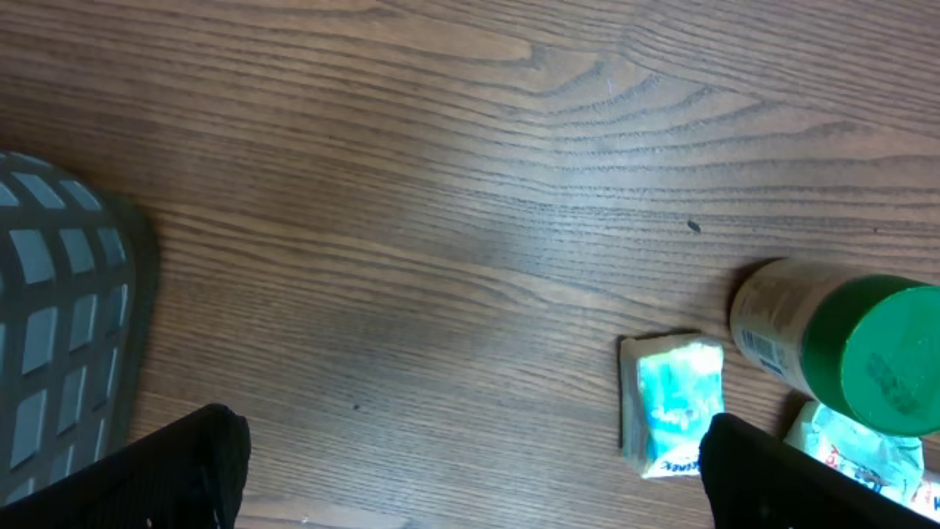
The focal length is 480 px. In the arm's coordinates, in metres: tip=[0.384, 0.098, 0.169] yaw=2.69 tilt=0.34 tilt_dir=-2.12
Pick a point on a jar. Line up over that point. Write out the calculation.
Jar: at (833, 322)
Spot straight below the gripper: (459, 288)
Gap right in the image: about 0.158 m
Gap up in the image: about -0.001 m
Image right, in the arm's axes = (cos(yaw), sin(yaw)) = (cos(2.69), sin(2.69)) = (-0.900, 0.436)
Image up, in the arm's axes = (-sin(yaw), cos(yaw)) = (-0.436, -0.900)
Move = gap right * image right + gap up * image up = 0.158 * (-0.900, 0.436) + (-0.001) * (-0.436, -0.900) = (-0.142, 0.070) m
New position = tip + move = (0.384, 0.098) + (-0.142, 0.070) = (0.242, 0.168) m
Distance to move = sqrt((-0.142)^2 + 0.070^2) = 0.158 m
Already lined up (within 0.02 m)? 0.158 >= 0.02, so no
